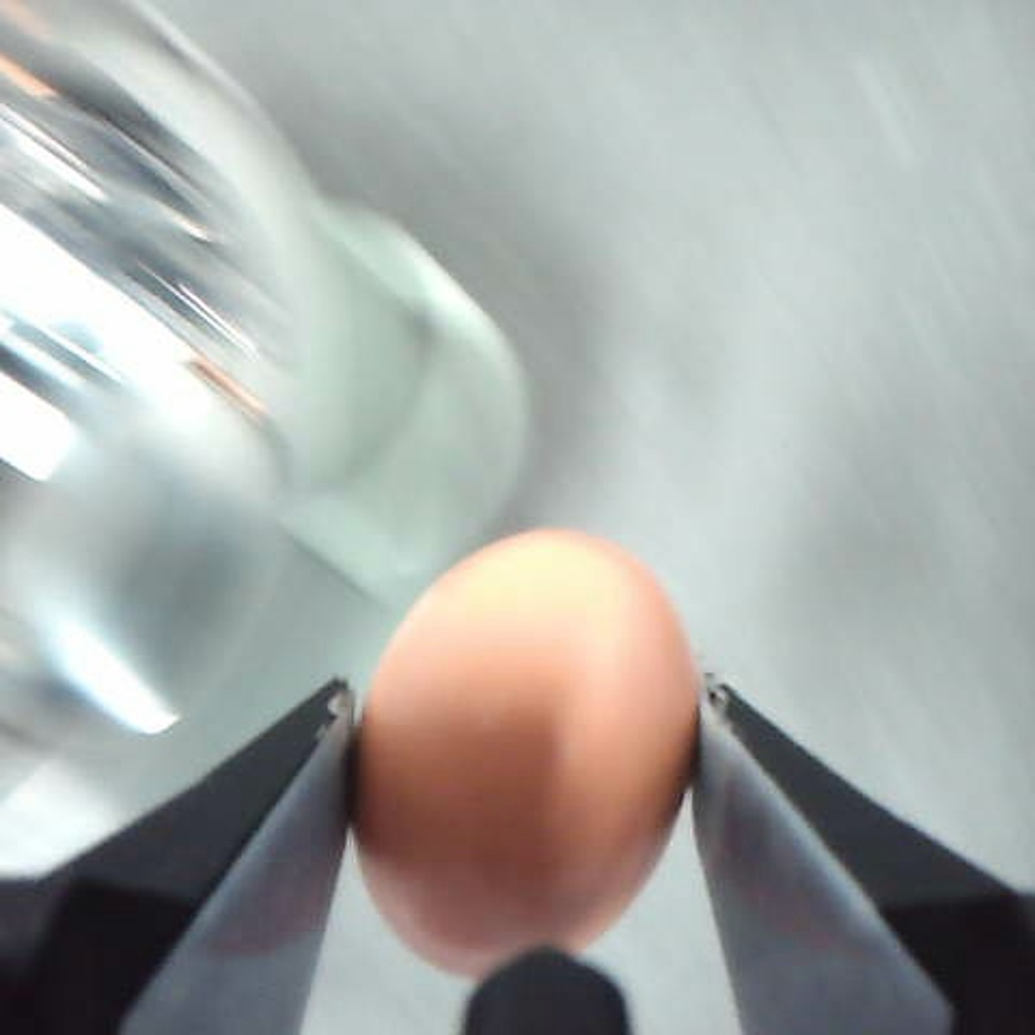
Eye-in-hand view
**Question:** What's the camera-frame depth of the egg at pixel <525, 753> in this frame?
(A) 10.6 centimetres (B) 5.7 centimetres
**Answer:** A

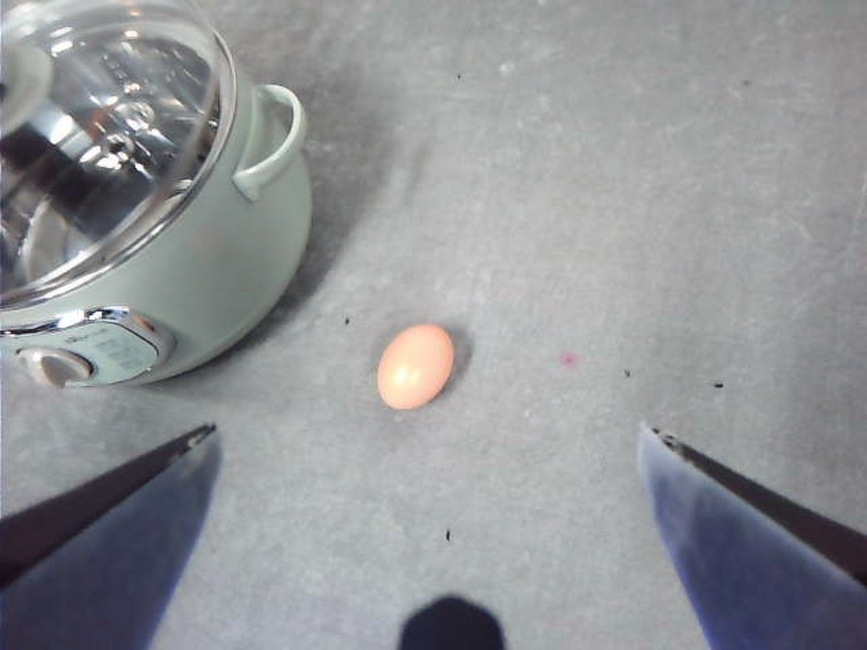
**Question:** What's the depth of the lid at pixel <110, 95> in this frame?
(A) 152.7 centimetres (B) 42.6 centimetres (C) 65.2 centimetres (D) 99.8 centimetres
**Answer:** B

